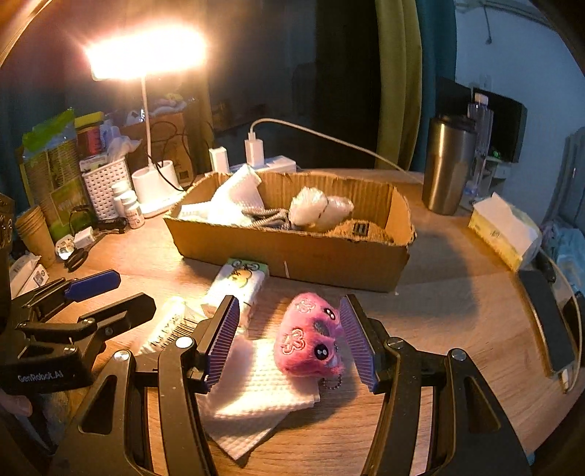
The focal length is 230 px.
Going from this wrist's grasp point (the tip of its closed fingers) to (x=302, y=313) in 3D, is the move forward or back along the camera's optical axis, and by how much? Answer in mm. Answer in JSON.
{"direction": "forward", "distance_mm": 34}

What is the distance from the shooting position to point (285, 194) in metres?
0.305

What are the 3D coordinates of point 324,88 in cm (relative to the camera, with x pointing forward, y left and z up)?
(73.2, -13.6, 58.7)

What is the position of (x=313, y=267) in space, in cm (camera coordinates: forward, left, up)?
(20.8, -2.2, -2.6)

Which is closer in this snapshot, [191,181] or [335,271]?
[335,271]

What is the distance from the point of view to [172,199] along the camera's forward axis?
0.383 metres

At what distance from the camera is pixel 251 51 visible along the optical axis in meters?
0.569

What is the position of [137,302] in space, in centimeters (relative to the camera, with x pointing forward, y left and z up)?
(11.2, 9.4, -3.9)

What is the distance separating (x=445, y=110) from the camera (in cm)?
97.7

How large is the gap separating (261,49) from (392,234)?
0.769 metres

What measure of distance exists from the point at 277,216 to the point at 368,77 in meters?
0.860

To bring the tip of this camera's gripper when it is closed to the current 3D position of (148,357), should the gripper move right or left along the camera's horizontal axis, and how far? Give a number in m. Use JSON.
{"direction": "left", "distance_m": 0.057}

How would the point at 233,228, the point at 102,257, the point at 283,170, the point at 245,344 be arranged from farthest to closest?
the point at 283,170 → the point at 102,257 → the point at 233,228 → the point at 245,344

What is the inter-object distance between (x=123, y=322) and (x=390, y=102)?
96.1 cm

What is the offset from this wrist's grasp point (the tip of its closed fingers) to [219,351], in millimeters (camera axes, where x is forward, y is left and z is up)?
(-48, 30, -9)

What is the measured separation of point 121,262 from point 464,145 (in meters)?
0.533

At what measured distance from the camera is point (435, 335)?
0.162 m

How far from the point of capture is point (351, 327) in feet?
0.321

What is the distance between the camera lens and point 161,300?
21.3cm

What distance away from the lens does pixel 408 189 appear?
0.400 m

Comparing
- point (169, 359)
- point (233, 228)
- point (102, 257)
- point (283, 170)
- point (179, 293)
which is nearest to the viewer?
point (169, 359)

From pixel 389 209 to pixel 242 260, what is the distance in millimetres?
193

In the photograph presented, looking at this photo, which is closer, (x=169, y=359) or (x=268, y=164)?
(x=169, y=359)

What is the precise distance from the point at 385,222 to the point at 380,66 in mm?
816

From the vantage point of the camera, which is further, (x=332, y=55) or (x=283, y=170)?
(x=332, y=55)

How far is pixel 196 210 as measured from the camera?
0.265 meters

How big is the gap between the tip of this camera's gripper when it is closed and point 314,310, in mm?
45
